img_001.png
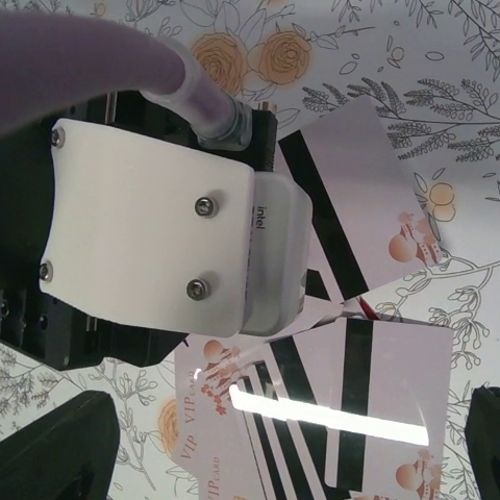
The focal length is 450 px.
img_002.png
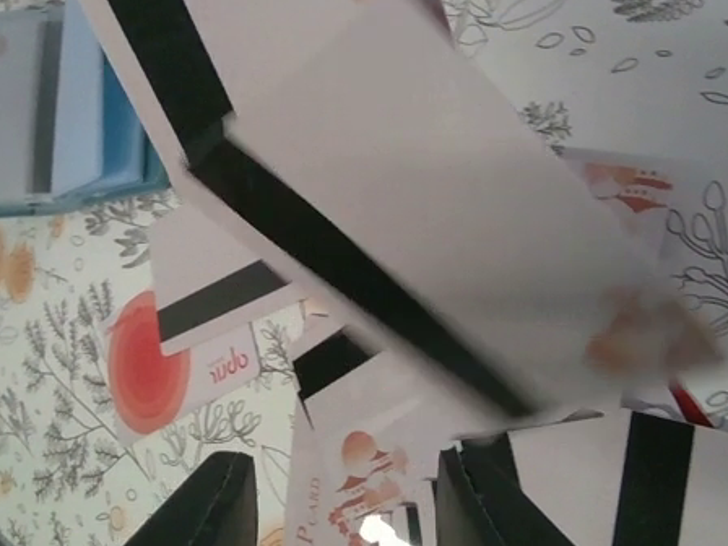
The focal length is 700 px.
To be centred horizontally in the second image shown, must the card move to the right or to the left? right
